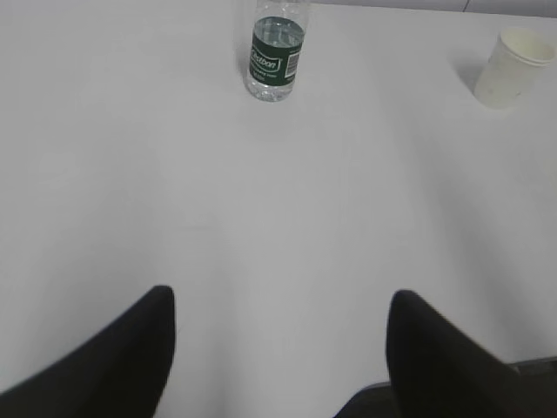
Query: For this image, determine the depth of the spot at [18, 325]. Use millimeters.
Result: 320
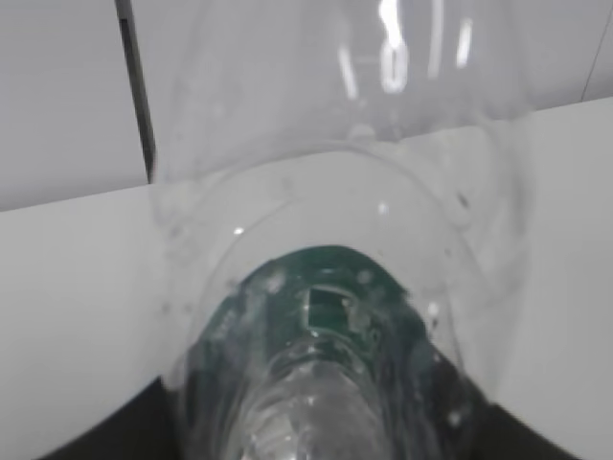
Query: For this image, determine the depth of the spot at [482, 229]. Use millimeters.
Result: 261
